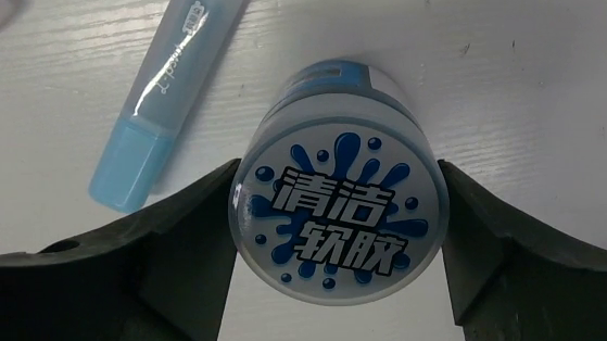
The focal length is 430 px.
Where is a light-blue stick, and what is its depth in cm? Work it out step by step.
Position in the image: (174, 76)
Edges: (141, 64), (200, 90)
Size in the image = sqrt((200 - 141)^2 + (90 - 64)^2) = 64 px
Physical size: about 2.4 cm
Distance from the camera = focal length * physical size / size in the image = 430 * 2.4 / 64 = 16.1 cm
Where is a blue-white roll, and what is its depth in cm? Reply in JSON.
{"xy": [339, 205], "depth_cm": 11.8}
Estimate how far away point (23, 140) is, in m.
0.188
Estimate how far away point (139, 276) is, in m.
0.075
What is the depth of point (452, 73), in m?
0.181
